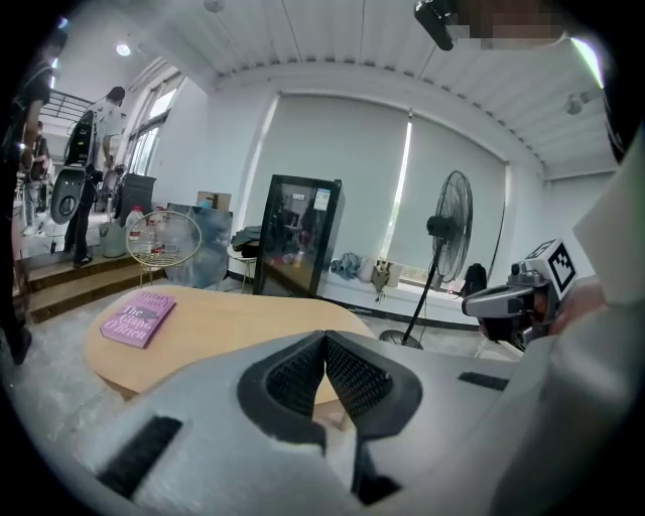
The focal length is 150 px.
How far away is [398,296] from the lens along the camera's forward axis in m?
1.511

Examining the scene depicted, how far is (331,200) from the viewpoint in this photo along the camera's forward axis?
2.365 feet

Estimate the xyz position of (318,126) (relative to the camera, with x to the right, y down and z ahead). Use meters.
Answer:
(-0.042, -1.601, 1.546)

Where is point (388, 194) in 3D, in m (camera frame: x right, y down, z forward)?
(0.760, -0.714, 1.603)

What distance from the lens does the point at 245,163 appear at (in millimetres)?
1504

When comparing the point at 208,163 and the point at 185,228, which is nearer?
the point at 185,228

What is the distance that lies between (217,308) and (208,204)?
5.046ft

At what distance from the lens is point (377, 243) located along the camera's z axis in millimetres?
1708

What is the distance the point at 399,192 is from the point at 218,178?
2.195 metres

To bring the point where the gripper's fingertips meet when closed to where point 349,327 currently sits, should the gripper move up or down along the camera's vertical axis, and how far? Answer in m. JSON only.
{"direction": "down", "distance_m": 0.243}

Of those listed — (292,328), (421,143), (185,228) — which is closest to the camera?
(292,328)

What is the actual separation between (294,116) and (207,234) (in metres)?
1.798

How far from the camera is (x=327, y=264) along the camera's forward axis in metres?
0.949

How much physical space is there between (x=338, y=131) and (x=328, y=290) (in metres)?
1.884

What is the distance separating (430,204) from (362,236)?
0.943m

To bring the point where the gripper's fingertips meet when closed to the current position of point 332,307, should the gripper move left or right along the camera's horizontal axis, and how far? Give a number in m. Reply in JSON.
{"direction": "right", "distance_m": 0.040}

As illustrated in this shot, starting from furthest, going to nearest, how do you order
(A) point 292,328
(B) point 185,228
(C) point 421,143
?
(C) point 421,143 → (B) point 185,228 → (A) point 292,328

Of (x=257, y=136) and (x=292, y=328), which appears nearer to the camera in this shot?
(x=292, y=328)

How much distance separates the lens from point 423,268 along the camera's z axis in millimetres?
1678

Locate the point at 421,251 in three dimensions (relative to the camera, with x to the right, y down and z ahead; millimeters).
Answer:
(1200, -54, 1652)

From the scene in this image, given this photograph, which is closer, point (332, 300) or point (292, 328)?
point (292, 328)

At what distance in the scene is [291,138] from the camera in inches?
63.00

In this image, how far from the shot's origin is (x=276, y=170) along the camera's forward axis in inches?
66.02

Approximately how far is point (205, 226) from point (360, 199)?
1.633m

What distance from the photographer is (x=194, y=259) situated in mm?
1155

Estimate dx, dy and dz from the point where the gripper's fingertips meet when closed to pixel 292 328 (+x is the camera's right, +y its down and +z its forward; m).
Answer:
(-0.115, 0.208, 0.405)

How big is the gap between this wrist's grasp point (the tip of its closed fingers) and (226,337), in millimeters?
447
